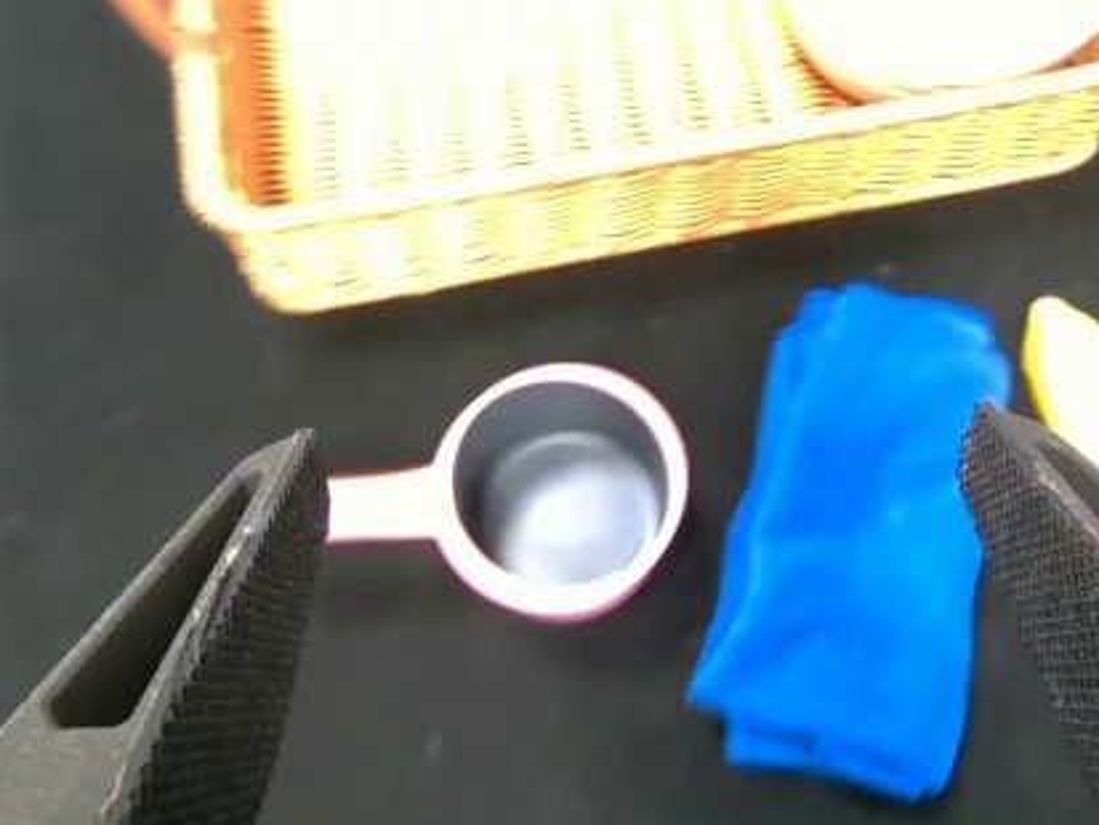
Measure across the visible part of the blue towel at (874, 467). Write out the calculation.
True size ≈ 18.2 cm
Edge pixels: (813, 772), (909, 298)
Apparent size = √((909 − 813)² + (772 − 298)²) = 484 px
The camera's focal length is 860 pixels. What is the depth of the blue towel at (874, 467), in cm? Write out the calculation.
Depth = focal length × true size / apparent size = 860 × 18.2 / 484 = 32.3 cm
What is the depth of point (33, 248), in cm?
40.3
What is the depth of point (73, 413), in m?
0.377
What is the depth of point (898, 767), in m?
0.293
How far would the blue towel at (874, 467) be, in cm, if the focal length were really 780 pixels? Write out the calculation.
Depth = focal length × true size / apparent size = 780 × 18.2 / 484 = 29.3 cm
